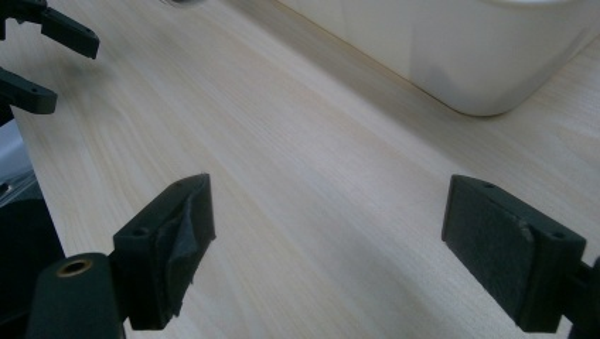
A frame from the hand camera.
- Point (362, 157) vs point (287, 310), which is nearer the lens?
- Point (287, 310).
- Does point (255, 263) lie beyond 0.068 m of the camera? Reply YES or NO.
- YES.
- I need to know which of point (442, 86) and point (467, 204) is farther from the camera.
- Point (442, 86).
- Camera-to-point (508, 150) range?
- 0.162 m.
